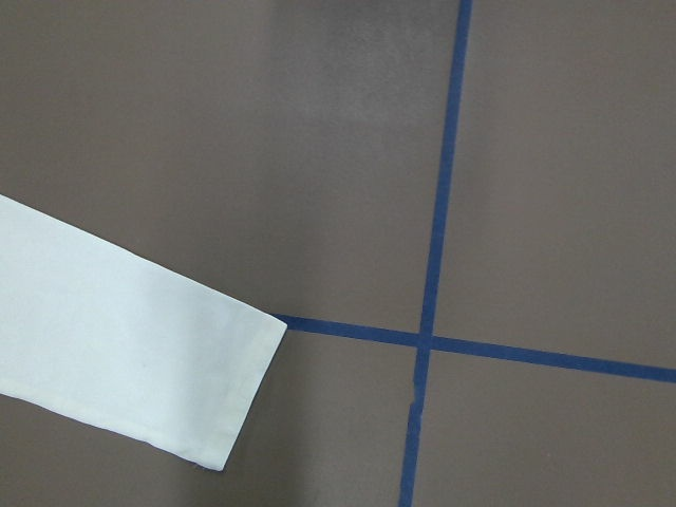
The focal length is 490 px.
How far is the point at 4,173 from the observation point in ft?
1.22

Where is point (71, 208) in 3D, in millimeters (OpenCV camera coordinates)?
(-203, -33, 370)

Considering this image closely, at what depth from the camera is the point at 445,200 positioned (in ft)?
1.22

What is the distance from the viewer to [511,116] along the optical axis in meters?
0.38

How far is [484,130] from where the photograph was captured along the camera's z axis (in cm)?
37.7

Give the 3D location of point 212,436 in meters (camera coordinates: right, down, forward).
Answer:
(-0.092, 0.134, 0.355)

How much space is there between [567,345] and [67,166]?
15.81 inches

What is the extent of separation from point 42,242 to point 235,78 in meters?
0.19

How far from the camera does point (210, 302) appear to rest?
36.4cm

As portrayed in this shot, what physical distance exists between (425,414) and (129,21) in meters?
0.38

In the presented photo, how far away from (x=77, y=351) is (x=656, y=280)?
436mm

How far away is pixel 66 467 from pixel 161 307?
133 mm

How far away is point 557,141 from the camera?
37.7cm

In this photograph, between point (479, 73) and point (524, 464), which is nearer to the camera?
point (524, 464)

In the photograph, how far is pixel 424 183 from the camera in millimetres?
373

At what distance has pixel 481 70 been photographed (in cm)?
38.1

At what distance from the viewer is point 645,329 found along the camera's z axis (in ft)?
1.20

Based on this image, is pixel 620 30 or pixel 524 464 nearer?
pixel 524 464

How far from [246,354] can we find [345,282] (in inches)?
3.56

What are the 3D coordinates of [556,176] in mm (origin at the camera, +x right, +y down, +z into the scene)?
(166, -57, 374)

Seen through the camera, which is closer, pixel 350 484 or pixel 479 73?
pixel 350 484
